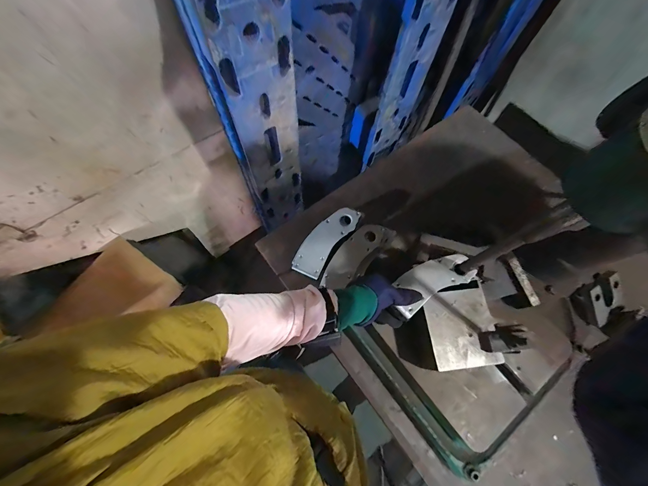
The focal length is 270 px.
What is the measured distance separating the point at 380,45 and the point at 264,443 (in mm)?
890

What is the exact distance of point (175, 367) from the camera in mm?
248

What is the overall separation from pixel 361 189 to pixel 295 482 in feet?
2.10

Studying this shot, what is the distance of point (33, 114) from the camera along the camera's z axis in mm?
469

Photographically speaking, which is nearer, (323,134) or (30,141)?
(30,141)

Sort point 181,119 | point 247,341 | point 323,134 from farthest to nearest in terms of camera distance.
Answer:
point 323,134 > point 181,119 > point 247,341

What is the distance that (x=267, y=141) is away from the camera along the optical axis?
2.121 feet

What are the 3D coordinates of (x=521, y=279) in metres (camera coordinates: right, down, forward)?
(0.388, 0.073, 0.538)

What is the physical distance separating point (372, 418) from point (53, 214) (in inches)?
49.82

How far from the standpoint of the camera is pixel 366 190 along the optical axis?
75.3 centimetres

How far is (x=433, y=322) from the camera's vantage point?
18.60 inches

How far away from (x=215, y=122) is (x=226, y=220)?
0.45 metres

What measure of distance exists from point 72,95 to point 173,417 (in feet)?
1.89

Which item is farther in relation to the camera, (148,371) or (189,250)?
(189,250)

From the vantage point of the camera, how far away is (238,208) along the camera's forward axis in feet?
3.52

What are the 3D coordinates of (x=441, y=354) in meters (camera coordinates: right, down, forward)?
(0.194, 0.185, 0.453)

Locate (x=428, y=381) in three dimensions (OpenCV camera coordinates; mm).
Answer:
(193, 257, 506)

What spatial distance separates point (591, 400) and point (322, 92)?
82.7cm

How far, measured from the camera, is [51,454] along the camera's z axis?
0.14 meters

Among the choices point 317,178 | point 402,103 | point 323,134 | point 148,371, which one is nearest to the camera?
point 148,371

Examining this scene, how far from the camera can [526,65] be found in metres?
1.04

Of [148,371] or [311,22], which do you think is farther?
[311,22]

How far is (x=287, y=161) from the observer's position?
74.0 centimetres
